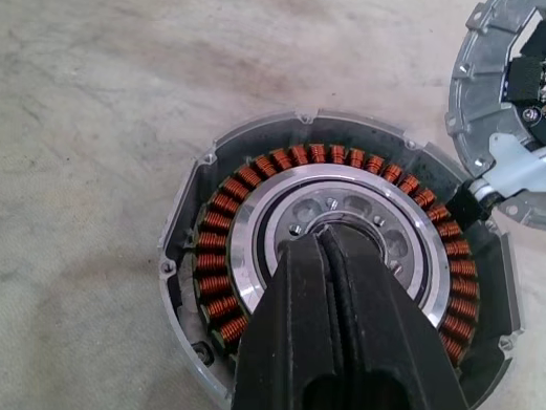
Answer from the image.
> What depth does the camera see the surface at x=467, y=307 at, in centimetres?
11 cm.
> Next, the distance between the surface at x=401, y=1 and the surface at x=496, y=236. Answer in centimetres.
17 cm.
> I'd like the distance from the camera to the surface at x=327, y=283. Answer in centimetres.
7 cm.
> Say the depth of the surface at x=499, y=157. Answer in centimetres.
12 cm.
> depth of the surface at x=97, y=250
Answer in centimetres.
13 cm.
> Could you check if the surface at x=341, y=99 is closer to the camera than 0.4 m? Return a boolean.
True
